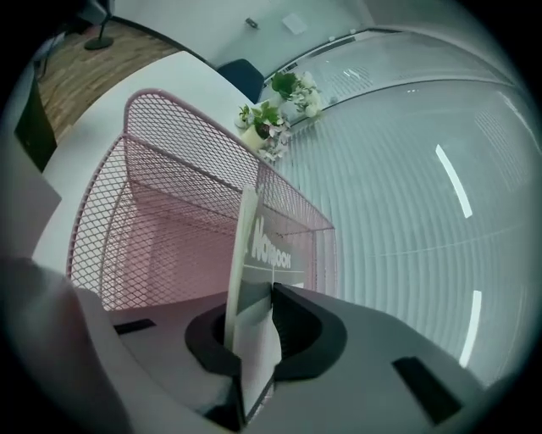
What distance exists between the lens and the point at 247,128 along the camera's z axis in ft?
1.485

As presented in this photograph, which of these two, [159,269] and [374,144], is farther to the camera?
[374,144]

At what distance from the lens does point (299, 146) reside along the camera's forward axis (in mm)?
443

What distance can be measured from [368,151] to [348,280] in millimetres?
330

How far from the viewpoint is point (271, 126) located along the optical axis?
39.9 cm

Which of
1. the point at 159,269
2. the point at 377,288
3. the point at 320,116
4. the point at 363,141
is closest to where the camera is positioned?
the point at 159,269

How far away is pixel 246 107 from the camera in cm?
42.5

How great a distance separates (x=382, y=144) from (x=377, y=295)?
0.364 m

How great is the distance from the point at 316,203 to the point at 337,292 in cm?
22.6

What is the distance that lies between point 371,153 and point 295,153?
0.843 ft

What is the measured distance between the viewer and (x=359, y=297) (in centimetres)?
20.4

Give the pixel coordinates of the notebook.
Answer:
(254,253)

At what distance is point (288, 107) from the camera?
1.426ft

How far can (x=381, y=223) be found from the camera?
0.220 metres

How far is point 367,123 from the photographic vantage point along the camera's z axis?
0.287 m

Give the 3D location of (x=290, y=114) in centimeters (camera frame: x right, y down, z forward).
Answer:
(8.5, -44.0, 46.4)

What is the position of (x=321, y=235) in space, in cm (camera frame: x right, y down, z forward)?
(12.2, 4.6, 29.7)

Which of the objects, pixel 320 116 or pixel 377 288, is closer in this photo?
pixel 377 288
